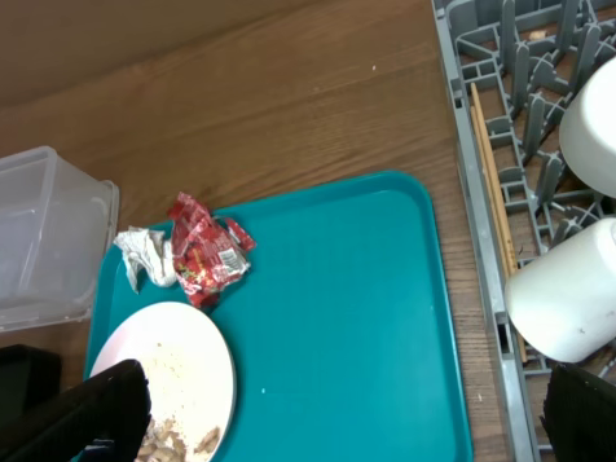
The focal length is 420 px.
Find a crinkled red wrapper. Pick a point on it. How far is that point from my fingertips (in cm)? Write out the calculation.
Where the fingertips would meet: pixel (344, 385), depth ~ 9.5 cm
Crinkled red wrapper: pixel (212, 243), depth ~ 46.7 cm
Forward = object depth - fingertip depth = 46.7 - 9.5 = 37.2 cm
Right of the fingertips ~ -14.8 cm
Down from the fingertips ~ -2.1 cm
Distance = sqrt(forward**2 + right**2 + down**2) = sqrt(37.2**2 + (-14.8)**2 + (-2.1)**2) = 40.1 cm
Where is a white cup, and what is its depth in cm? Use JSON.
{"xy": [589, 289], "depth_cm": 25.0}
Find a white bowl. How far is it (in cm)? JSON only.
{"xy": [170, 328], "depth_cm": 45.7}
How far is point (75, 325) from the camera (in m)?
0.52
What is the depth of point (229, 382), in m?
0.41
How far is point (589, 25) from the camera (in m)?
0.32
